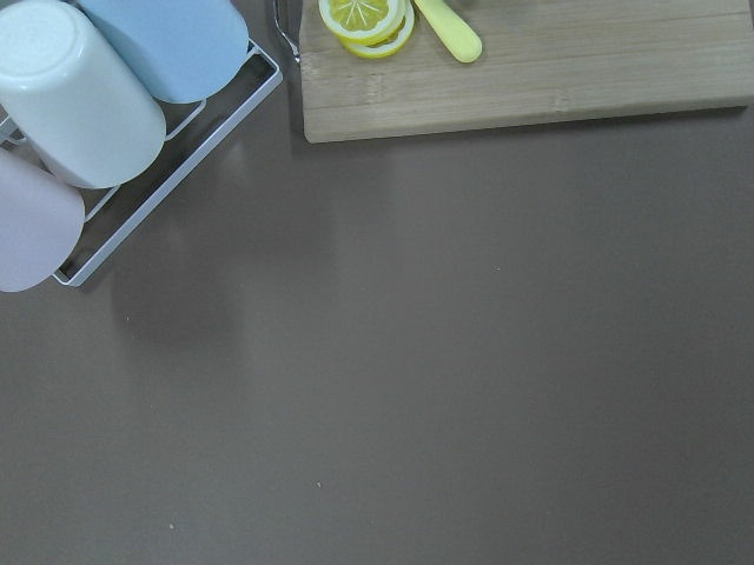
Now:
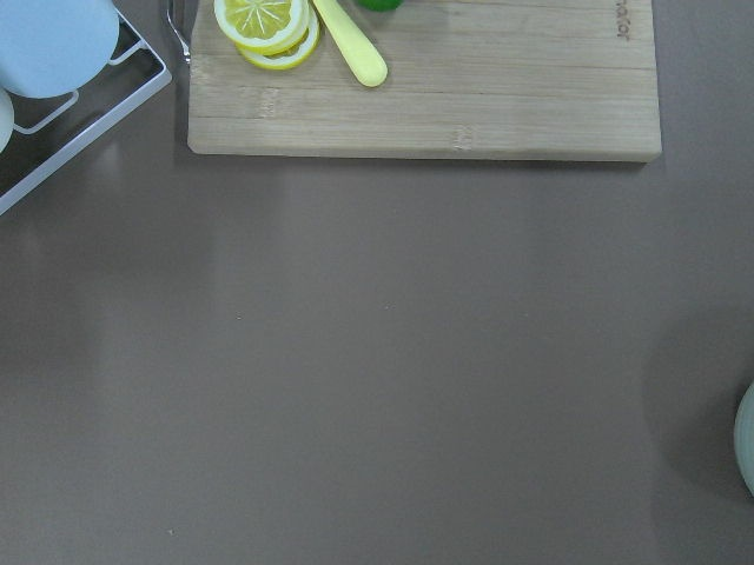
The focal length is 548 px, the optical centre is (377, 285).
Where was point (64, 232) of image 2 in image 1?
[202, 224]
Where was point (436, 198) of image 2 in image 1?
[537, 162]
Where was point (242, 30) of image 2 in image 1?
[346, 24]
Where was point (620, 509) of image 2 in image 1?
[749, 450]
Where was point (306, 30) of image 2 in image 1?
[403, 17]
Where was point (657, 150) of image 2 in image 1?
out of view
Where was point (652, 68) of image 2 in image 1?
[746, 12]
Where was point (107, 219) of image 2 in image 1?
[239, 210]
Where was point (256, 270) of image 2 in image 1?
[373, 244]
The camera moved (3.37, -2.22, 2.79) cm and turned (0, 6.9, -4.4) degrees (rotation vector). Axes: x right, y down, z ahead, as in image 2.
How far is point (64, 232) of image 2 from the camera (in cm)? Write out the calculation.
Match in image 1: (202, 224)
Lens distortion: small
Corrected for the turn = (202, 224) rotated by (0, -6.9, 4.4) degrees = (132, 205)
Disparity in x = 132 - 64 = 68 px
Pixels from centre = 132 - 377 = -245 px
Depth = (focal length · move right - pixels from centre · move ahead) / disparity = (548 · 3.37 - (-245) · 2.79) / 68 = (1846.76 - (-683.55)) / 68 = 2530.31 / 68 = 37.2 cm
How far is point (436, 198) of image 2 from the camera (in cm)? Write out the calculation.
Match in image 1: (537, 162)
Lens distortion: small
Corrected for the turn = (537, 162) rotated by (0, -6.9, 4.4) degrees = (476, 175)
Disparity in x = 476 - 436 = 40 px
Pixels from centre = 476 - 377 = 99 px
Depth = (focal length · move right - pixels from centre · move ahead) / disparity = (548 · 3.37 - 99 · 2.79) / 40 = (1846.76 - 276.21) / 40 = 1570.55 / 40 = 39.3 cm
